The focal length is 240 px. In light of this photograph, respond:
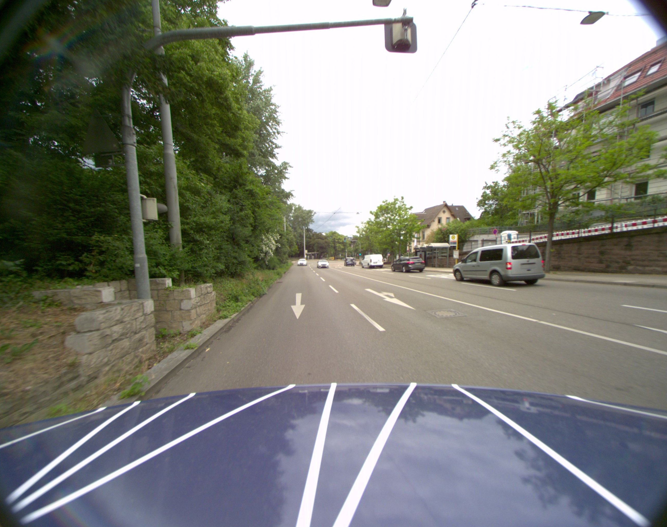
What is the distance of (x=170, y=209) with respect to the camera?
6.24 m

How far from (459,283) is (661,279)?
772cm

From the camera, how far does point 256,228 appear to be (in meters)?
14.4

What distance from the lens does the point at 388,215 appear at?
35.4 metres

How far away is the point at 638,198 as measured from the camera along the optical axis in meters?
18.9

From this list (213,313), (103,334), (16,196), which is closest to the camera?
(103,334)

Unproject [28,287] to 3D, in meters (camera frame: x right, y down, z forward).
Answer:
(-5.08, 0.40, 3.95)

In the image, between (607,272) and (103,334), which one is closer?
(103,334)

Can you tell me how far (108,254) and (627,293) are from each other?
15.0m

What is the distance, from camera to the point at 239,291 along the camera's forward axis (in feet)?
31.2

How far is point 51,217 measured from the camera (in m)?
4.29

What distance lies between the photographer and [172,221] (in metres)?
6.25

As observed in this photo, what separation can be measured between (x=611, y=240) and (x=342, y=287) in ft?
46.9

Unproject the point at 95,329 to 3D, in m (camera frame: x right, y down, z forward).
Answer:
(-2.91, 0.81, 2.88)

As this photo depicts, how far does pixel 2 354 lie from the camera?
2.46 metres

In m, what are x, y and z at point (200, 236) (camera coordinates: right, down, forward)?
(-4.20, -0.84, 7.48)

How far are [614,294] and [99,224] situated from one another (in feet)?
47.7

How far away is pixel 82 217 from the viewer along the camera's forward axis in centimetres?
457

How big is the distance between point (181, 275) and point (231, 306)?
2003 millimetres

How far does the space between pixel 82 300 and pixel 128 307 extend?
1.58 metres

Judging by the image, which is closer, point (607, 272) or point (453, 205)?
point (607, 272)

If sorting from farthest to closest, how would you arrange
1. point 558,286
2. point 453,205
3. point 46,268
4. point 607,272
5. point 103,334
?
point 453,205 > point 607,272 > point 558,286 > point 46,268 > point 103,334

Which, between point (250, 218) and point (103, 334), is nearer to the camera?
point (103, 334)
